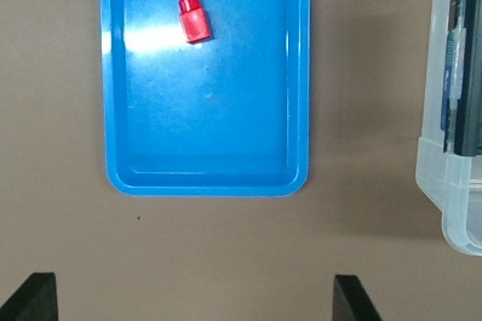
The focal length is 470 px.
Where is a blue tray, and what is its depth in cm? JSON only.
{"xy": [208, 116], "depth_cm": 63.5}
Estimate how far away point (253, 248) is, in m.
0.653
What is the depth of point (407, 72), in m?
0.616
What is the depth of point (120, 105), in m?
0.627
